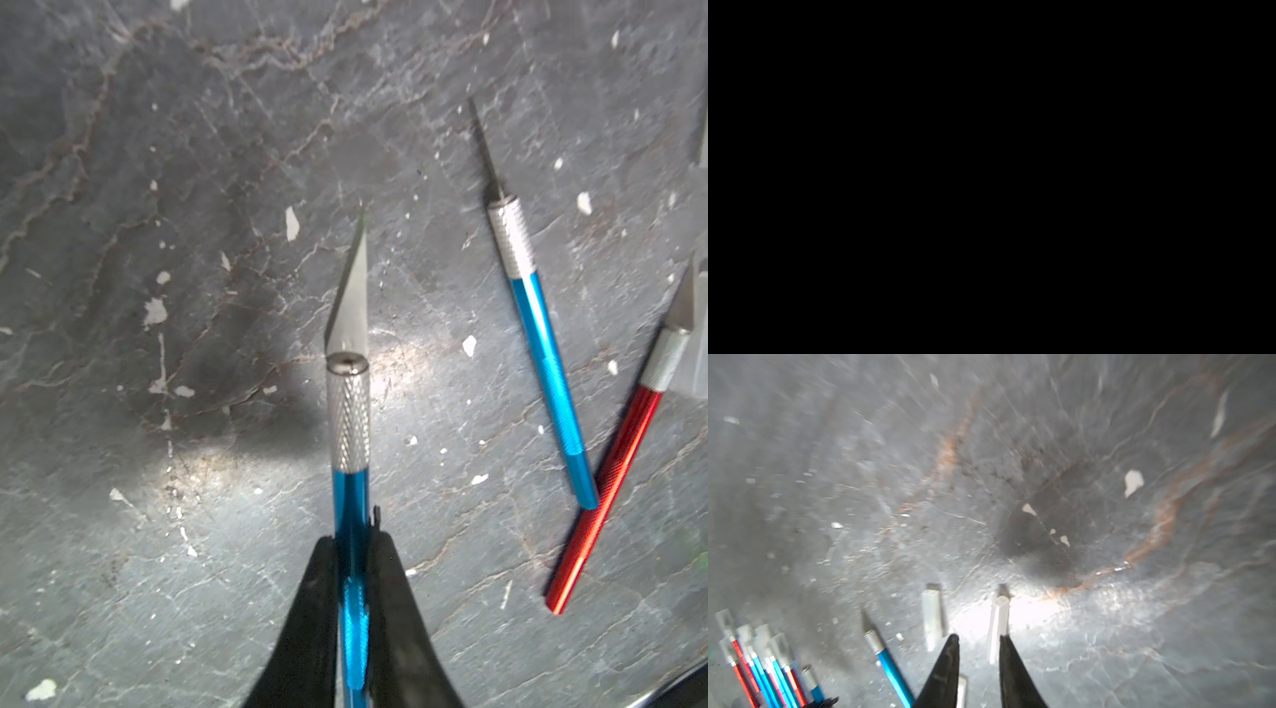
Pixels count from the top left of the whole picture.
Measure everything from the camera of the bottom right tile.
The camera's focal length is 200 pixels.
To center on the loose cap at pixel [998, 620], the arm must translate right.
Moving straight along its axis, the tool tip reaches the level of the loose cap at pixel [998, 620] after 1.3 inches.
